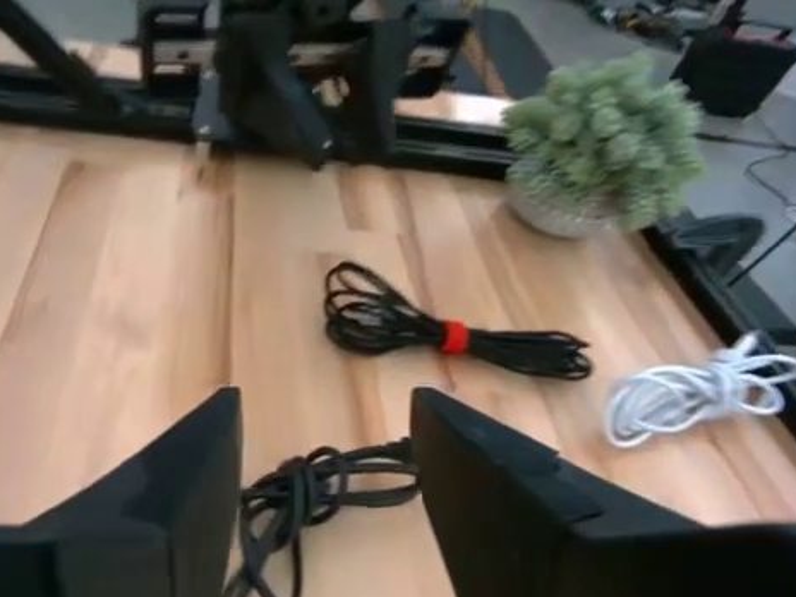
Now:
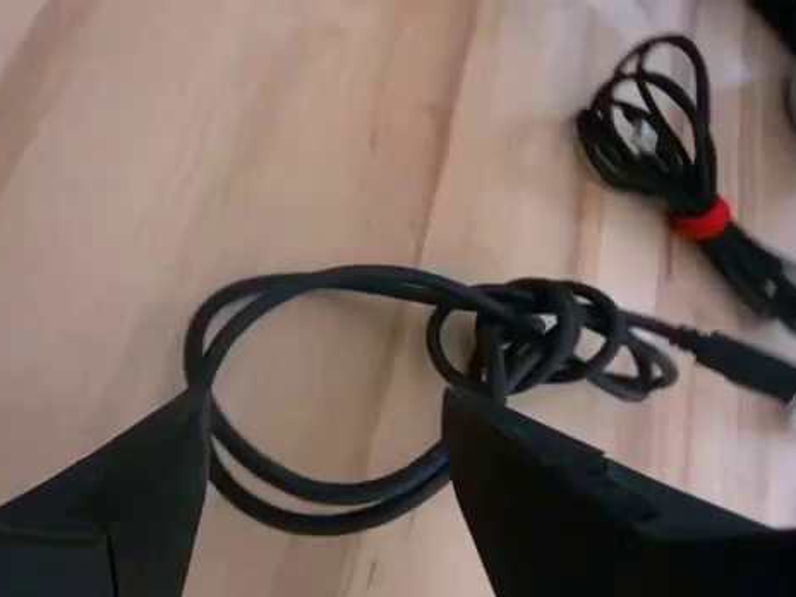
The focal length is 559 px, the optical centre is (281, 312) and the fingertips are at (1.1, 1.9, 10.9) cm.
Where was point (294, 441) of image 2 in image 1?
out of view
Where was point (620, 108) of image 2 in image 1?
[345, 309]
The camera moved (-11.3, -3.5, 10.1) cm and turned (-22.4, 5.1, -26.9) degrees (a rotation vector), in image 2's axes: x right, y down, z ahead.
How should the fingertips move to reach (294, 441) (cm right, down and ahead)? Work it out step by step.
Match in image 1: out of view, so can't triangulate
Depth: about 16.2 cm
Right of the camera = (x - centre x) * depth / focal length = (294 - 281) * 16.2 / 559 = 0.4 cm
Down from the camera = (y - centre y) * depth / focal length = (441 - 312) * 16.2 / 559 = 3.7 cm
From the fingertips = (right, down, depth) - fingertips = (0.4, 3.7, 16.2) - (1.1, 1.9, 10.9) = (-0.7, 1.8, 5.3) cm
Would closing now pinch that exact spot? no
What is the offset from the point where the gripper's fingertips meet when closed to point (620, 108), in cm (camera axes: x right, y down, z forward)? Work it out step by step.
Match in image 1: (345, 309)
Lens distortion: small
Corrected for the turn = (345, 309) rotated by (22.4, -5.1, 26.9) degrees = (346, 108)
Parallax in x = 346 - 620 = -274 px
Pixels from centre = 346 - 281 = 65 px
Depth = (focal length * move right - pixels from centre * move ahead) / parallax = (559 * (-11.3) - 65 * 10.1) / (-274) = (-6316.7 - 656.5) / (-274) = -6973.2 / (-274) = 25.4 cm
Right of the camera: about 15.6 cm
Down from the camera: about -9.4 cm
From the fingertips = (right, down, depth) - fingertips = (15.6, -9.4, 25.4) - (1.1, 1.9, 10.9) = (14.5, -11.3, 14.5) cm
Would closing now pinch that exact spot? no
